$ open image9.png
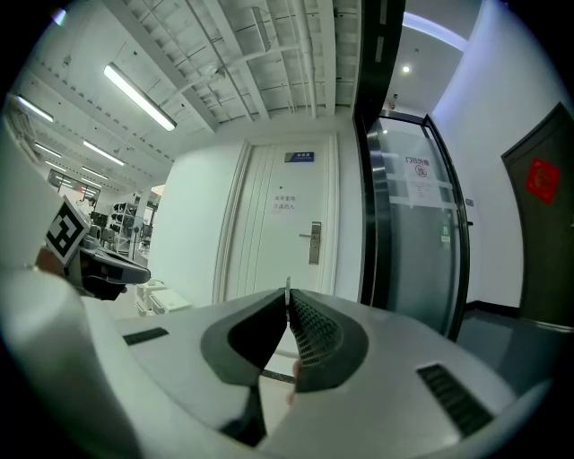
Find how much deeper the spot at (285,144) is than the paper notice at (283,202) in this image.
19.4 cm
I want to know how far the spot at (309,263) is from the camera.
104.6 cm
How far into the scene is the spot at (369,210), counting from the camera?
97.4 cm
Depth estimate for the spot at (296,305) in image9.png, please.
9.2 cm
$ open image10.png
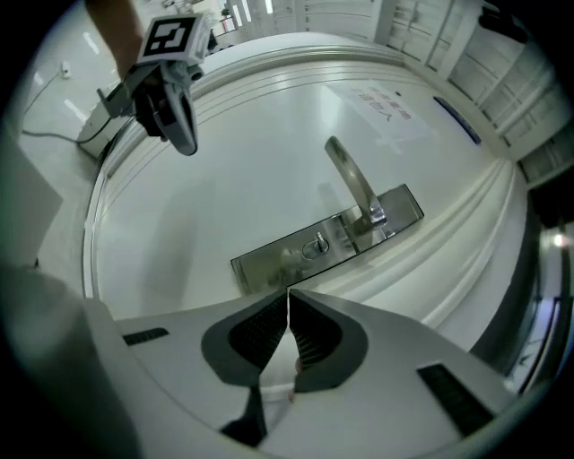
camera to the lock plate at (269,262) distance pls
19.4 cm
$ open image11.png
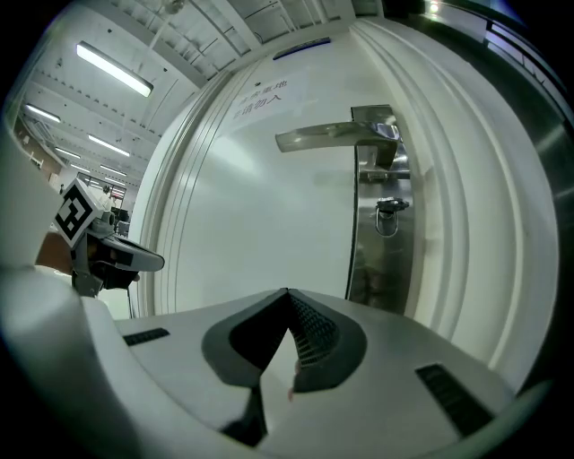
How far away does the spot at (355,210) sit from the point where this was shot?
15.9 cm
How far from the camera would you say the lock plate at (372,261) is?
13.4 cm
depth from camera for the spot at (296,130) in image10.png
26.3 cm
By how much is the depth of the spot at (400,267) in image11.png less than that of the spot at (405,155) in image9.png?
81.4 cm
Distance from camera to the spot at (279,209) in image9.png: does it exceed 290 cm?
No
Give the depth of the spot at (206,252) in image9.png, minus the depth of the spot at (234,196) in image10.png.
95.6 cm
